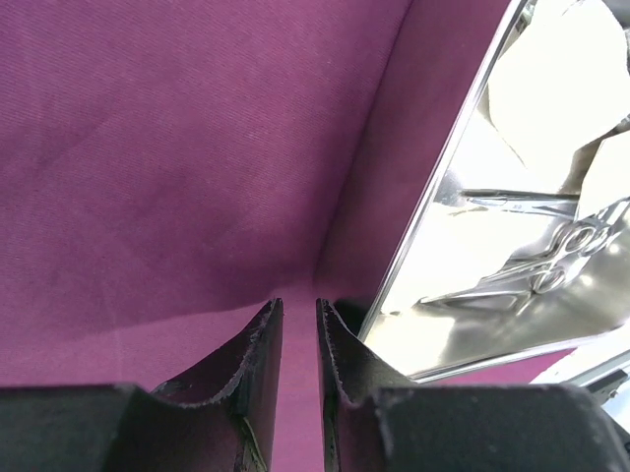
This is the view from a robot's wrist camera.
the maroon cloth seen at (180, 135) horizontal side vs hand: Left.
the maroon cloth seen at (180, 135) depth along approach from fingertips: 1.4 cm.
